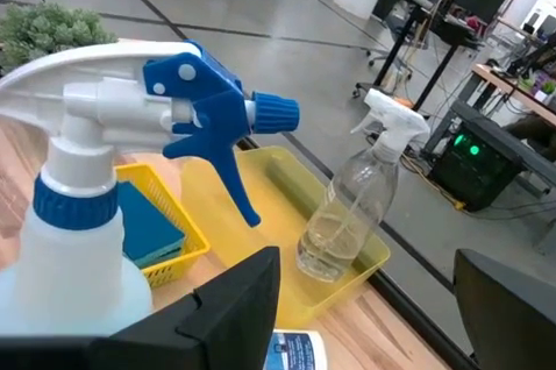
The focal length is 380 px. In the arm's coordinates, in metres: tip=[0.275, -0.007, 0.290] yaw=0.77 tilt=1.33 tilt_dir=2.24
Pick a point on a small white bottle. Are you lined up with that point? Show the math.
Small white bottle: at (294, 369)
Spot straight below the gripper: below the image
Gap right in the image: about 0.063 m
Gap up in the image: about 0.128 m
Image right, in the arm's axes = (cos(yaw), sin(yaw)) = (cos(0.77), sin(0.77)) = (0.718, 0.696)
Image up, in the arm's axes = (-sin(yaw), cos(yaw)) = (-0.696, 0.718)
Move = gap right * image right + gap up * image up = 0.063 * (0.718, 0.696) + 0.128 * (-0.696, 0.718) = (-0.044, 0.136) m
New position = tip + move = (0.275, -0.007) + (-0.044, 0.136) = (0.231, 0.129) m
Distance to move = sqrt((-0.044)^2 + 0.136^2) = 0.143 m
Lined up (within 0.02 m)? 0.143 >= 0.02, so no
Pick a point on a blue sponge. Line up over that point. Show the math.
Blue sponge: at (152, 242)
Spot straight below the gripper: below the image
Gap right in the image: about -0.111 m
Gap up in the image: about 0.213 m
Image right, in the arm's axes = (cos(yaw), sin(yaw)) = (cos(0.77), sin(0.77)) = (0.718, 0.696)
Image up, in the arm's axes = (-sin(yaw), cos(yaw)) = (-0.696, 0.718)
Move = gap right * image right + gap up * image up = -0.111 * (0.718, 0.696) + 0.213 * (-0.696, 0.718) = (-0.228, 0.076) m
New position = tip + move = (0.275, -0.007) + (-0.228, 0.076) = (0.047, 0.069) m
Distance to move = sqrt((-0.228)^2 + 0.076^2) = 0.240 m
Lined up to begin with (within 0.02 m)? 0.240 >= 0.02, so no
